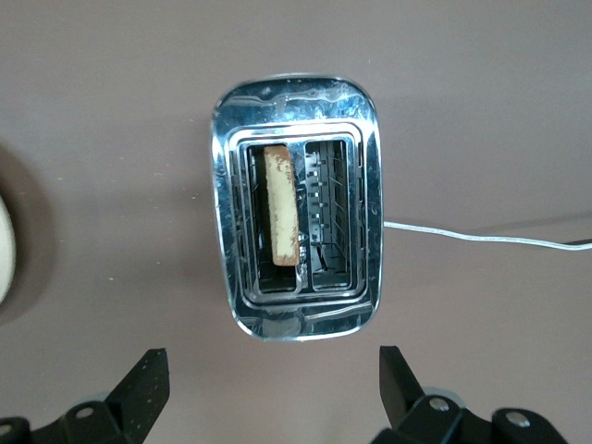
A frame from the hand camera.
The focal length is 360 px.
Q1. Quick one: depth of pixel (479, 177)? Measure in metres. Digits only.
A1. 0.508

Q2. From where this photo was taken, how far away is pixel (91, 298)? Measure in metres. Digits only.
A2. 0.522

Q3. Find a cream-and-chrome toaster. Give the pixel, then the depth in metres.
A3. (298, 205), 0.326 metres

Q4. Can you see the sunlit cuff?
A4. Nope

